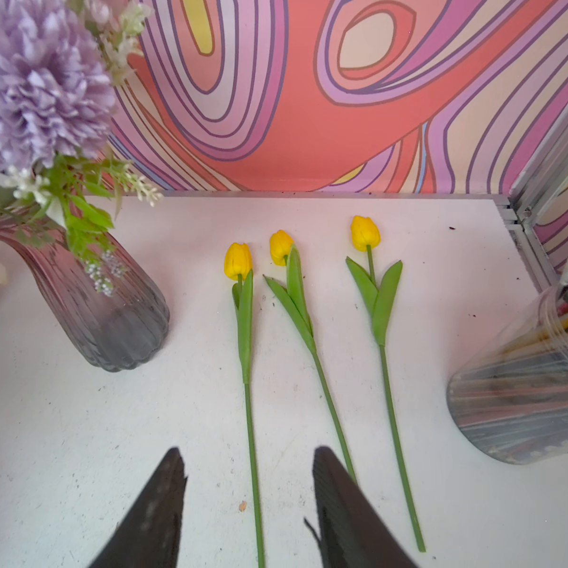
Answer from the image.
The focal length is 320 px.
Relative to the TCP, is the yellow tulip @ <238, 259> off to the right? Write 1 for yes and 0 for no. 0
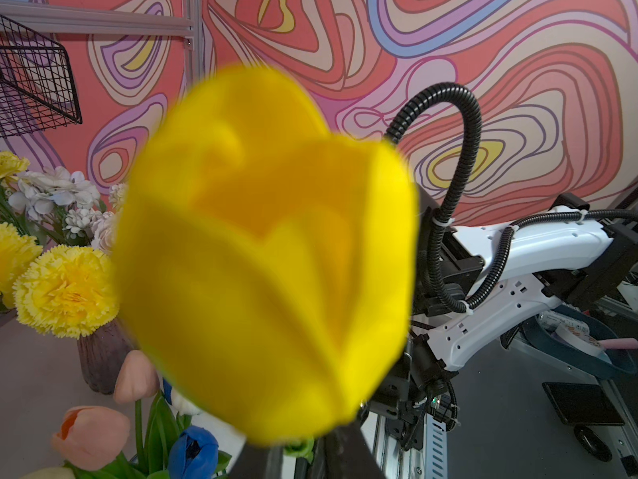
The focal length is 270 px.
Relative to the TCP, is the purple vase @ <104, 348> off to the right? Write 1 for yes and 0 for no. 0
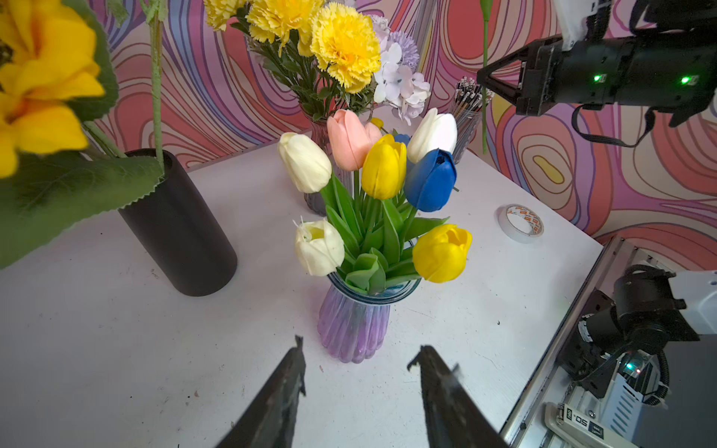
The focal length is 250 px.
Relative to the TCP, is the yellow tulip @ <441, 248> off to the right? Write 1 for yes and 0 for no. 1
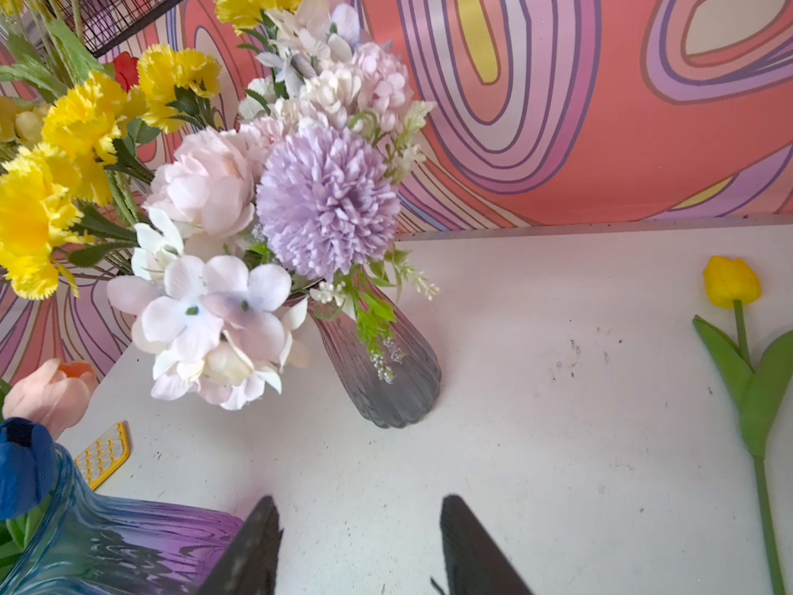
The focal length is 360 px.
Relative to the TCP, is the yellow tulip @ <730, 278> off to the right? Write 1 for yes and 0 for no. 1
